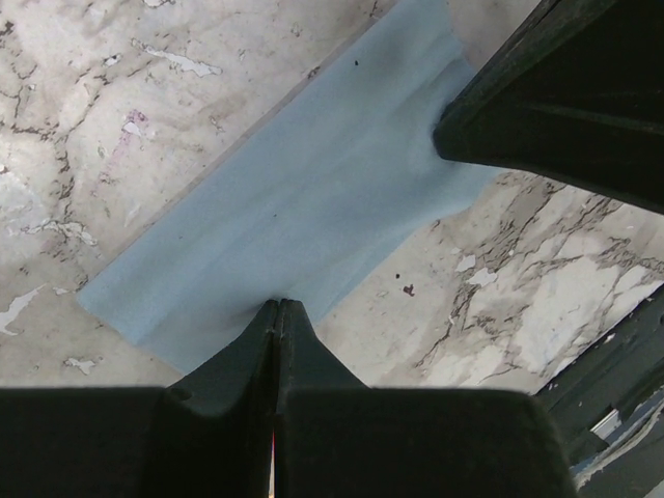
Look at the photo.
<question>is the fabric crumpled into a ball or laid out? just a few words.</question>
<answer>laid out, slightly wrinkled</answer>
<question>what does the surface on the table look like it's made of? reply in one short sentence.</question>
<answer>it looks like marble or a marble-patterned covering that's flaking in places.</answer>
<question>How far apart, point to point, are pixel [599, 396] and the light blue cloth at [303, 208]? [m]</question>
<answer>~0.190 m</answer>
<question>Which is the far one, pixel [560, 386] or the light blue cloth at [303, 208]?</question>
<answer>Pixel [560, 386]</answer>
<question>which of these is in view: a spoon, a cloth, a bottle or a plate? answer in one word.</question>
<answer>cloth</answer>
